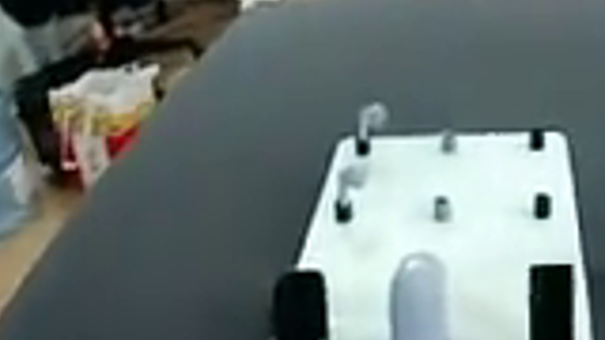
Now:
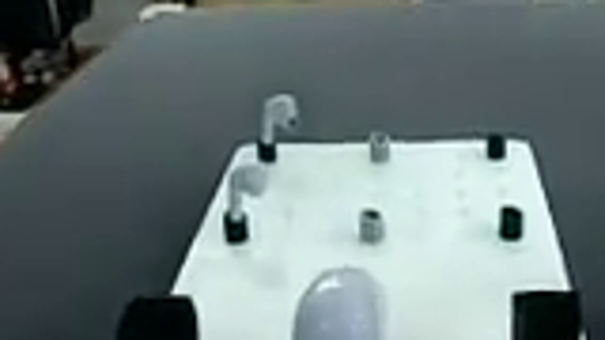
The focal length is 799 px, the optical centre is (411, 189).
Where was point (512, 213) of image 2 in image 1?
[543, 198]
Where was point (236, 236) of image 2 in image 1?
[343, 218]
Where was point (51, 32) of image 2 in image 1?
out of view
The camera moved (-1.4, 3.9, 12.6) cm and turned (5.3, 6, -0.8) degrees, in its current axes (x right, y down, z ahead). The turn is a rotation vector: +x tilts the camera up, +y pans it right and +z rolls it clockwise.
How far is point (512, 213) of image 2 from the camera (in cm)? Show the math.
Match in image 1: (543, 198)
Lens distortion: small
With the camera's turn undone = (543, 198) rotated by (-5.3, -6, 0.8) degrees = (458, 273)
Disparity in y = 273 - 213 = 60 px
Pixels from centre = 273 - 189 = 84 px
Depth = (focal length * move down - pixels from centre * move ahead) / disparity = (799 * 3.9 - 84 * 12.6) / 60 = (3116.1 - 1058.4) / 60 = 2057.7 / 60 = 34.3 cm
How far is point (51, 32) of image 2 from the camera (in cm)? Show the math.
Match in image 1: out of view, so can't triangulate
Depth: about 202.7 cm
